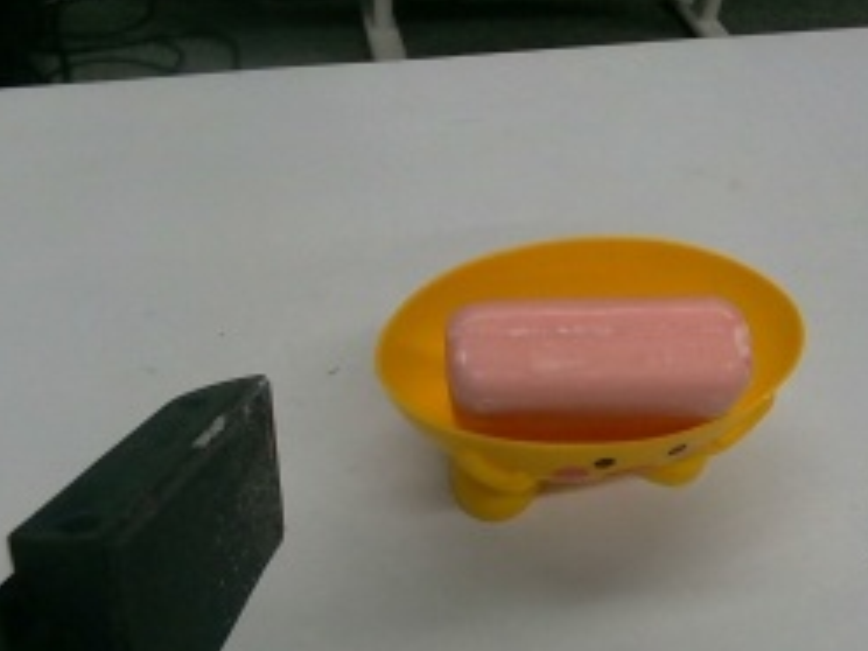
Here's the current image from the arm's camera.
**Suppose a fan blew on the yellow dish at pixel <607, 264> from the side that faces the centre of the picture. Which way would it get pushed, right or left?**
Right

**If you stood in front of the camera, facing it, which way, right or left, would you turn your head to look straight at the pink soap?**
Left

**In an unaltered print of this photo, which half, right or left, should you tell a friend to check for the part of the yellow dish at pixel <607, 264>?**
Right

